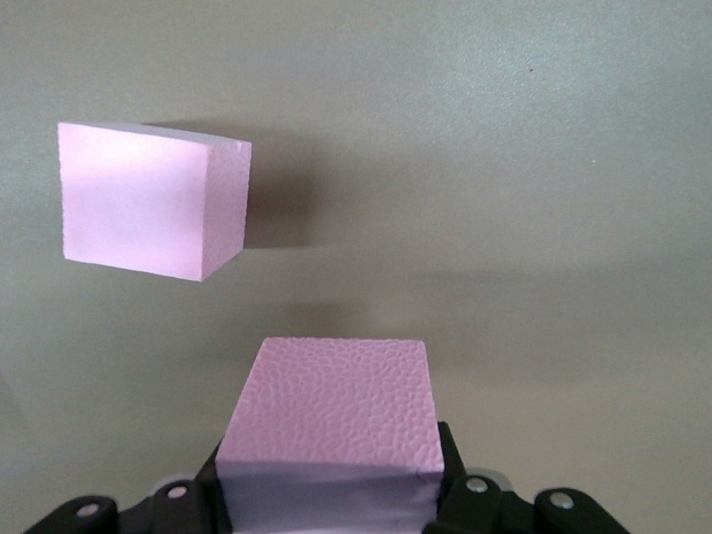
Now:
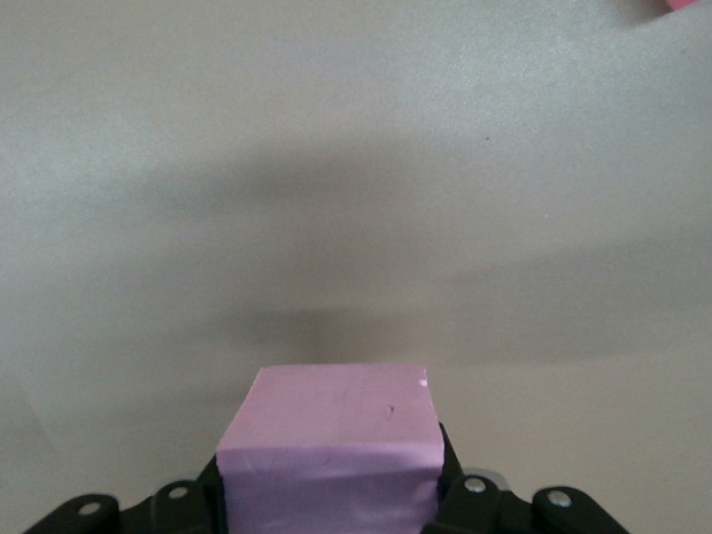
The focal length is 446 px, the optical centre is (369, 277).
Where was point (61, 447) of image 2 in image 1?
[36, 429]
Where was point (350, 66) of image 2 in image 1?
out of view
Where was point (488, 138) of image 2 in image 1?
[529, 69]
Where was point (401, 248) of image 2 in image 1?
[426, 198]
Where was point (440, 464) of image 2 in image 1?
on the gripper
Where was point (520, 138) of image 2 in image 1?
[566, 69]
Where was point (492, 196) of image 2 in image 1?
[531, 138]
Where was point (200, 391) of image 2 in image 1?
[194, 364]
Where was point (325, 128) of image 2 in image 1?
[344, 55]
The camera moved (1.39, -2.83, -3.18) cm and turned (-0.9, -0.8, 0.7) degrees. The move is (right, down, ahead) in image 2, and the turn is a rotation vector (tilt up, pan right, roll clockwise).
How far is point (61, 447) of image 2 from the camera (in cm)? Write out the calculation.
In image 1: (36, 429)
Lens distortion: small
Without the rotation = (36, 429) rotated by (0.9, 0.8, -0.7) degrees = (49, 424)
Shift in y = 424 - 447 = -23 px
Pixels from centre = 424 - 277 = 147 px
Depth = (focal length * move down - pixels from centre * move ahead) / shift = (446 * (-2.83) - 147 * (-3.18)) / (-23) = (-1262.18 - (-467.46)) / (-23) = -794.72 / (-23) = 34.6 cm
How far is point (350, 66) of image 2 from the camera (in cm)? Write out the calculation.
In image 1: out of view, so can't triangulate
Depth ~ 23.2 cm
